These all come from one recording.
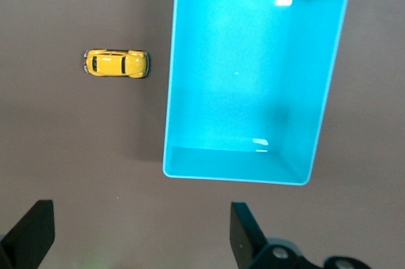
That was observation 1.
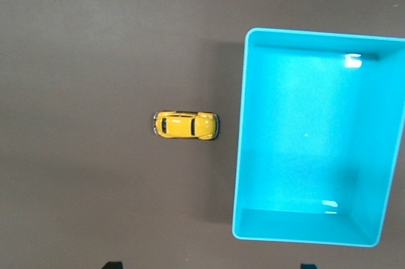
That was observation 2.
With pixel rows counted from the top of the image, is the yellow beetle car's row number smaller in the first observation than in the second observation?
Yes
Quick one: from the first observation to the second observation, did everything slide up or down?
Down
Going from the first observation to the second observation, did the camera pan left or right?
Left
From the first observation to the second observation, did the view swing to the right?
No
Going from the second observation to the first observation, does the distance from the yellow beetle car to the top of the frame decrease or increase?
Decrease
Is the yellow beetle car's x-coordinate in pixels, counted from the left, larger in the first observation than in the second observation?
No
